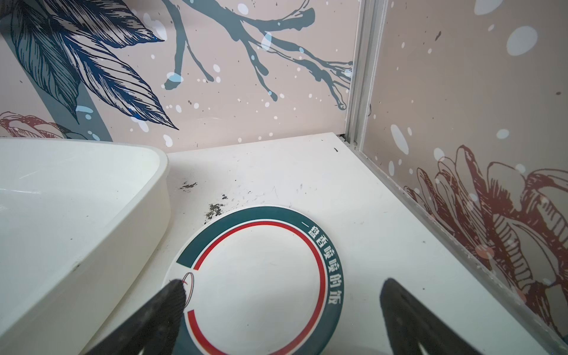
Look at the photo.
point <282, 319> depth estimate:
185 millimetres
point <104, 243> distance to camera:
153 millimetres
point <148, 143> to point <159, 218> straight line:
301 millimetres
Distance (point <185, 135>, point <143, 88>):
114 millimetres
